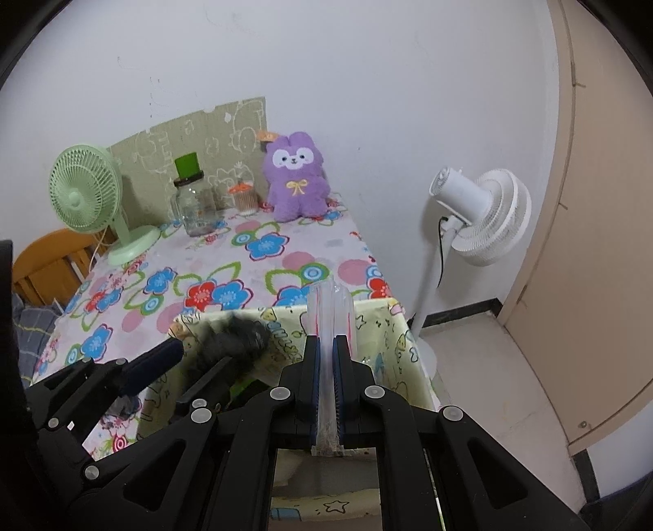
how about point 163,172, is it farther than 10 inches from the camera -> Yep
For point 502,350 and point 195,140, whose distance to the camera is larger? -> point 502,350
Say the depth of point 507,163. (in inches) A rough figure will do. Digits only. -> 25
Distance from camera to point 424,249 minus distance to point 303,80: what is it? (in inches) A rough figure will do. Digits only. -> 15
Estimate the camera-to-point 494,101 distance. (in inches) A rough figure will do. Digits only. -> 20
